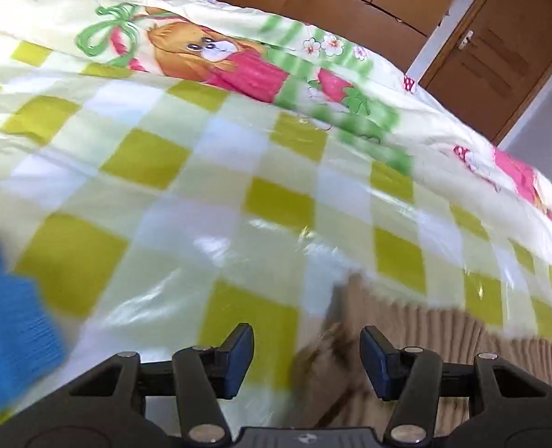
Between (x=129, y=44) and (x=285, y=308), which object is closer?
(x=285, y=308)

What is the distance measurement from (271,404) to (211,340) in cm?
4.4

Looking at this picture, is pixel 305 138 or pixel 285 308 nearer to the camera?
pixel 285 308

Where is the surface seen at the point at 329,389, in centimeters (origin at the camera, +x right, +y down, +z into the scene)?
(2.6, 8.3, 15.7)

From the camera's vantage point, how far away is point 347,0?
1.60 meters

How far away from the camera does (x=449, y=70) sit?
7.164 ft

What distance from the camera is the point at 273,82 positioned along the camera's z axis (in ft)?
1.25

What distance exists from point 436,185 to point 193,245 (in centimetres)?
30.6

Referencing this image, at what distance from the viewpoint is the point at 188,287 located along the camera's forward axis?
0.594 ft

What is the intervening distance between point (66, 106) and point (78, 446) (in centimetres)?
28.3

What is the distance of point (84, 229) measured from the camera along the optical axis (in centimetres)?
17.7

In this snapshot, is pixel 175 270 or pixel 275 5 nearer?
pixel 175 270

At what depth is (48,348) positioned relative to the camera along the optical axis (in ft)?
0.37

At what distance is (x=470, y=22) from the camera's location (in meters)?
1.90

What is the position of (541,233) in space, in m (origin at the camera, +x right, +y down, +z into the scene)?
(0.425, 0.006, 0.433)

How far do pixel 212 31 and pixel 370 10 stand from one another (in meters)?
1.64

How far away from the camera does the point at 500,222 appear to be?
39.0 centimetres

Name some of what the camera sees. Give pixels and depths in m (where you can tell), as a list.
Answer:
- checked bedspread (231, 191): 0.251 m
- beige knit garment (456, 347)
